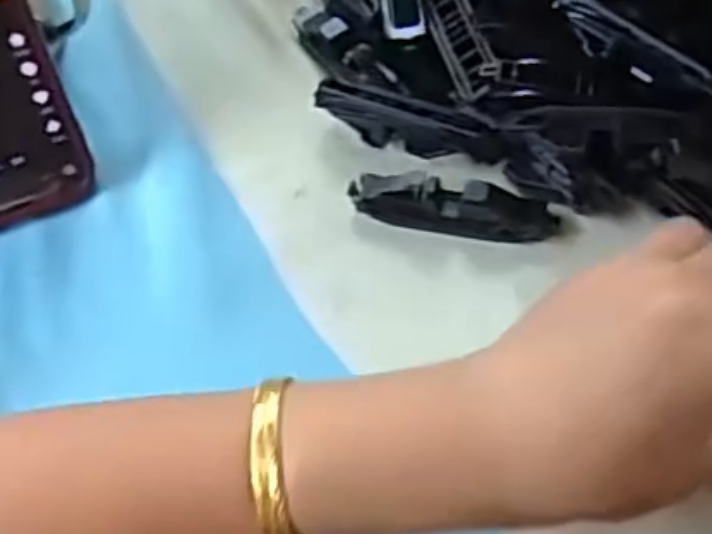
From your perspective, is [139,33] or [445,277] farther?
[139,33]

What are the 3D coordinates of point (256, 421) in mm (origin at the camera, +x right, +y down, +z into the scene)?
(-26, 41, 265)

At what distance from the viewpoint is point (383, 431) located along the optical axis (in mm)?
252

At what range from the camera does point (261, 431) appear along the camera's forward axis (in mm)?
263

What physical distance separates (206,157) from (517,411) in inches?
8.08

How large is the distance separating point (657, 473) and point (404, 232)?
15.3 centimetres

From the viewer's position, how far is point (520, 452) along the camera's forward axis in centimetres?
24.3

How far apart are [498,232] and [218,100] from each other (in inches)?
5.42

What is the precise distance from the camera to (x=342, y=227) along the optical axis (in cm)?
38.0

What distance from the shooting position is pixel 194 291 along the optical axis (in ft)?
1.207

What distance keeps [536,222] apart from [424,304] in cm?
5.4

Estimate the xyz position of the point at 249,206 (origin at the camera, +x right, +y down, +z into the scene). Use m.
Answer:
(-0.042, -0.024, 0.387)

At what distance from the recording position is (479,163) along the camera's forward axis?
393mm

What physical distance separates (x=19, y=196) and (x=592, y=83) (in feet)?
0.753

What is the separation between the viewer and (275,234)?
14.92 inches

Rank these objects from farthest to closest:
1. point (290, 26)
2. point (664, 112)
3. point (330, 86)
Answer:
1. point (290, 26)
2. point (330, 86)
3. point (664, 112)

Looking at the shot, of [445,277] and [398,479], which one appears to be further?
[445,277]

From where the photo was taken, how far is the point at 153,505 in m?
0.262

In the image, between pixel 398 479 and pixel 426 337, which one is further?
pixel 426 337

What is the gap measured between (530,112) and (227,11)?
0.555 feet

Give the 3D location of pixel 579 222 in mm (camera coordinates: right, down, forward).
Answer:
(88, -17, 370)

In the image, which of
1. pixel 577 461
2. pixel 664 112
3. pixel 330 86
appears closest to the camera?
pixel 577 461

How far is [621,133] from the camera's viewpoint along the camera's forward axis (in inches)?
13.55
